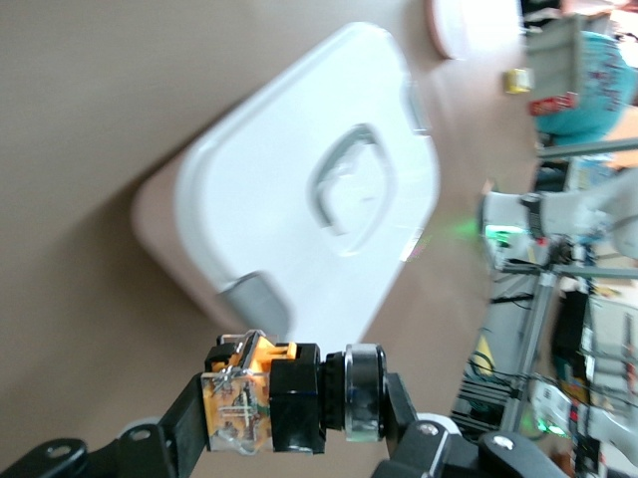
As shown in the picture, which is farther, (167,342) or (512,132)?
(512,132)

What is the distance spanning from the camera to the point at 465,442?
11.2 cm

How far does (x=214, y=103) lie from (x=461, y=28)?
76.6 cm

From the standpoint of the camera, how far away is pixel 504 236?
1067 mm

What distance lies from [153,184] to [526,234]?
0.99 m

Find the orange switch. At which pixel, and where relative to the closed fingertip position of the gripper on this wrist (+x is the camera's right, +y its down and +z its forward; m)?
[290,395], offset (0.000, -0.010, -0.033)

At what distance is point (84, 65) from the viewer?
1.112ft

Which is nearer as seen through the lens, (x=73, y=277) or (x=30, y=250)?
(x=30, y=250)

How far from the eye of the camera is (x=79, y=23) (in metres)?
0.34

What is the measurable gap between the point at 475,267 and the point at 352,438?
0.99 metres

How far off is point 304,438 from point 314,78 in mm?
290

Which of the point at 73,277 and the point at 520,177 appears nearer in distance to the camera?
the point at 73,277

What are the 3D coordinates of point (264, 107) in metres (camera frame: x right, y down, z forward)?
(-0.044, -0.103, 0.292)

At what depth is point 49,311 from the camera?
12.57 inches

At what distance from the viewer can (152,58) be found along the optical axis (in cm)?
38.3

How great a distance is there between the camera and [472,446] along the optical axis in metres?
0.11

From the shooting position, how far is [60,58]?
0.33 meters

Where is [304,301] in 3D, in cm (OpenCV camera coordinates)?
(-1.5, 4.8, 32.3)
